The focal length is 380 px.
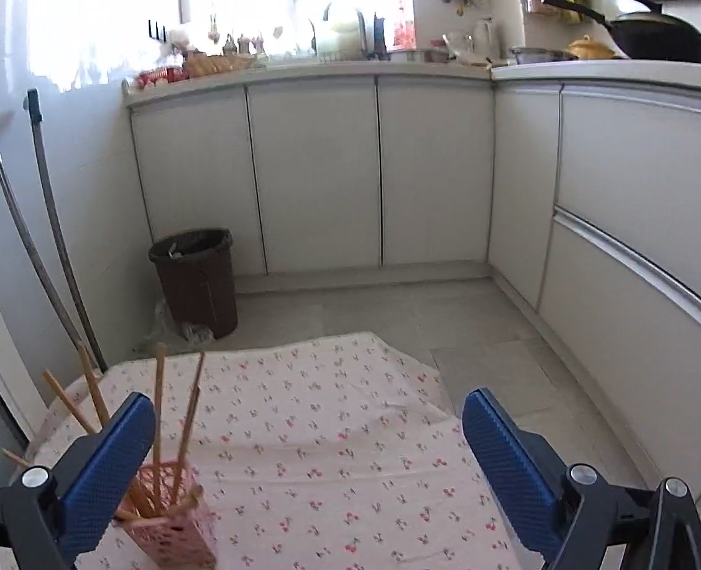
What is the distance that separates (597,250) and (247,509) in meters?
0.839

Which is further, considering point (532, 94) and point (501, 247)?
point (501, 247)

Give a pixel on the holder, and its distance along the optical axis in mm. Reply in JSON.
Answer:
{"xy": [178, 522], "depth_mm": 254}

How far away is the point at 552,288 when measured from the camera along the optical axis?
95.0 cm

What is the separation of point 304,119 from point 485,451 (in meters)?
1.164

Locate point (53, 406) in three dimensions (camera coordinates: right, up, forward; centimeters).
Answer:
(-50.2, -21.0, 48.6)

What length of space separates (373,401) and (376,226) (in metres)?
0.854

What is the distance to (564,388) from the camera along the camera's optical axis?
877 mm

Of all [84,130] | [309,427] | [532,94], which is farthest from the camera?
[532,94]

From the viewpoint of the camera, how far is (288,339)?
1.128 m

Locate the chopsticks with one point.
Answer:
(159, 413)

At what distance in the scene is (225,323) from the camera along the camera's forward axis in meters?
1.127

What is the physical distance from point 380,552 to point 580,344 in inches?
29.74

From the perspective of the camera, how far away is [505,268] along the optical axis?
4.085ft

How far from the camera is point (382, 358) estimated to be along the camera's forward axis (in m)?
0.604

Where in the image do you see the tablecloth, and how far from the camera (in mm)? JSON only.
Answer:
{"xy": [348, 500], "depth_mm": 380}

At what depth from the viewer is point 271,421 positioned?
18.98 inches

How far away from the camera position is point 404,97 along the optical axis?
1.101 m

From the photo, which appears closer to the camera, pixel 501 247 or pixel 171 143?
pixel 171 143

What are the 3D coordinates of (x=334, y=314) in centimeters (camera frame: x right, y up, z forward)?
(-5.4, -9.5, 125.3)
